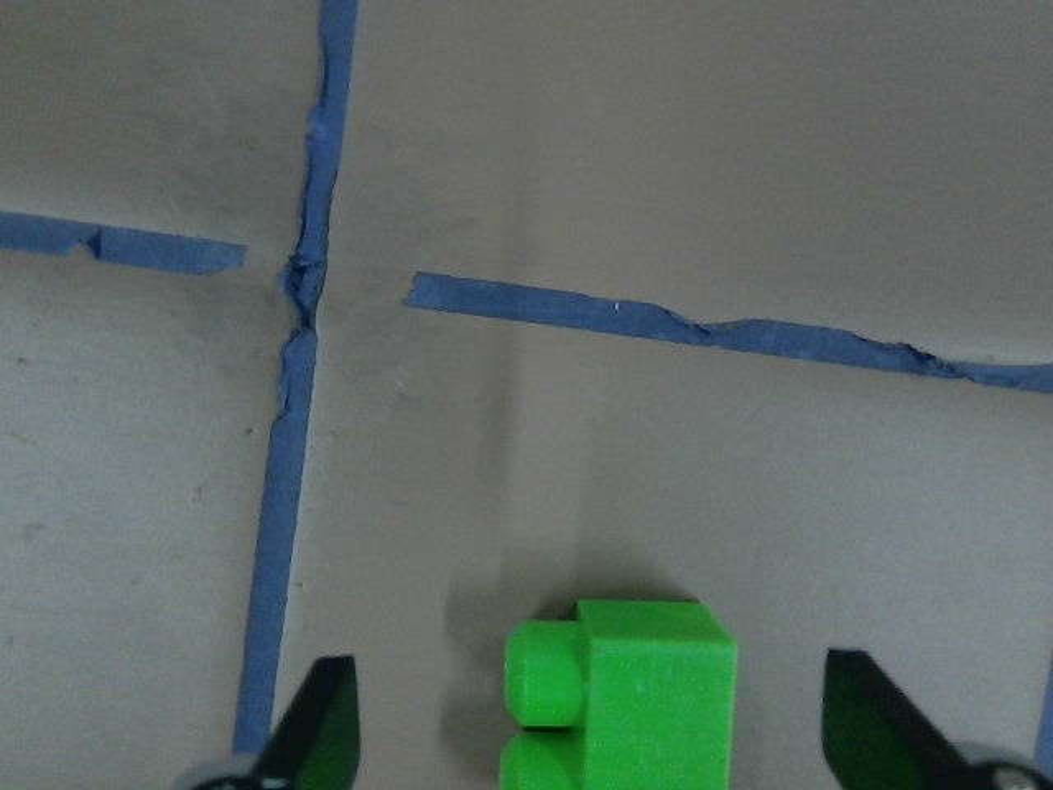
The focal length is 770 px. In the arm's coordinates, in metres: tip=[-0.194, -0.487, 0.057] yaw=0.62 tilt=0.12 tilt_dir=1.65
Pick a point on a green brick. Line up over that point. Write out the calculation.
Green brick: at (619, 692)
Where the gripper would land: (558, 591)
Offset right in the picture ≈ 0.012 m
Offset up in the picture ≈ -0.016 m
Picture right, in the arm's axes = (cos(yaw), sin(yaw)) = (cos(0.62), sin(0.62)) = (0.814, 0.581)
Picture up, in the arm's axes = (-sin(yaw), cos(yaw)) = (-0.581, 0.814)
Move = offset right × picture right + offset up × picture up = 0.012 × (0.814, 0.581) + (-0.016) × (-0.581, 0.814) = (0.019, -0.006) m
Goal = tip + move = (-0.194, -0.487) + (0.019, -0.006) = (-0.175, -0.493) m
Length of the move = √(0.019² + (-0.006)²) = 0.01992 m
Lined up before the move (within 0.02 m)? 0.01992 < 0.02, so yes
